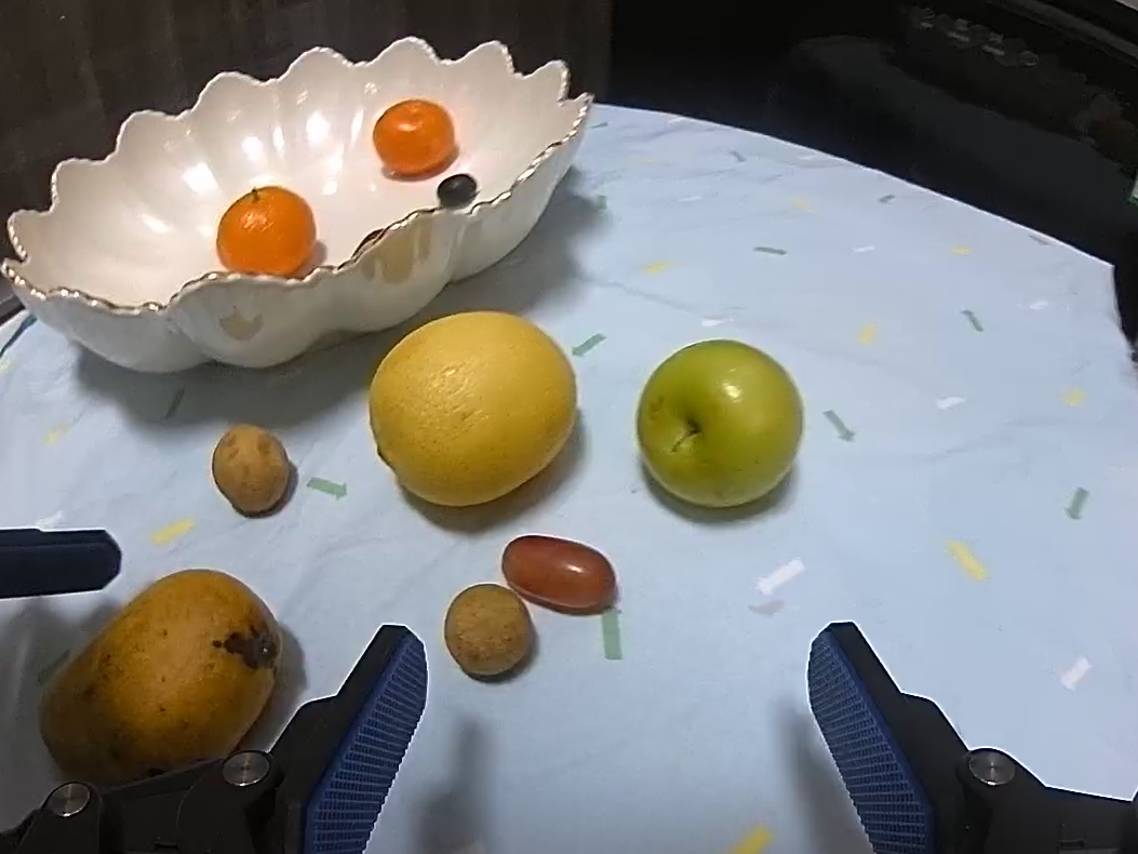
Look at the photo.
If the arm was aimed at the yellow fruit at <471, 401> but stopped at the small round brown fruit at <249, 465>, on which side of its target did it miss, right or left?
left

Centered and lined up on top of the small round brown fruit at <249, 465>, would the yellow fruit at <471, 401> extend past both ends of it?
yes

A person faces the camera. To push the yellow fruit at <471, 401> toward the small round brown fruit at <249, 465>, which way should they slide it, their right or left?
right

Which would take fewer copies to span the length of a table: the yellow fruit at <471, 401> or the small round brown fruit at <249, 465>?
the yellow fruit

